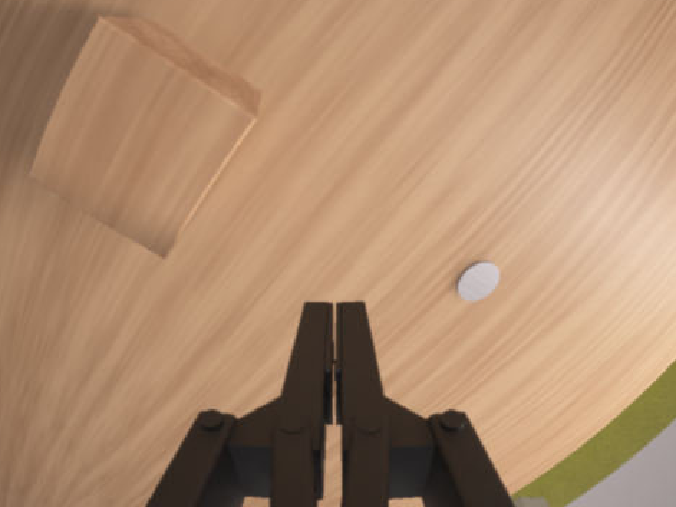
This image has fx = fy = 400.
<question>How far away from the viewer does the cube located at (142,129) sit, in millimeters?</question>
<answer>87 millimeters</answer>
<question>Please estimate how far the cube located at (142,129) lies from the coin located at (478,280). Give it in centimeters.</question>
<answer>16.7 centimeters</answer>
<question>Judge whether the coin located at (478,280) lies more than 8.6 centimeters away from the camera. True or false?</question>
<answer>True</answer>
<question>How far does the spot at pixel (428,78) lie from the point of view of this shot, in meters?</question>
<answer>0.139 meters</answer>
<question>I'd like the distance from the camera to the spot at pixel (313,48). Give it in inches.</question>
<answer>5.0 inches</answer>
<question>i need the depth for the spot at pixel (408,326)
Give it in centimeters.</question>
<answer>20.5 centimeters</answer>
